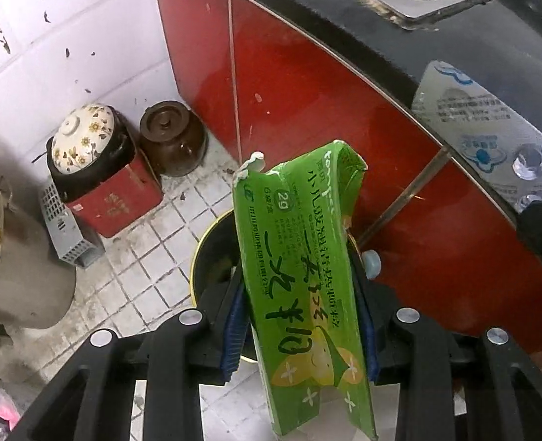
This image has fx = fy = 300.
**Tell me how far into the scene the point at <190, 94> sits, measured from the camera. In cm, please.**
85.4

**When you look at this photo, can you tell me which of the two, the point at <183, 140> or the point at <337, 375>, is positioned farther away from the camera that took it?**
point at <183, 140>

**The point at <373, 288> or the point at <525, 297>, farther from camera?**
point at <525, 297>

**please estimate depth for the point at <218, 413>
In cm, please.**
73.8

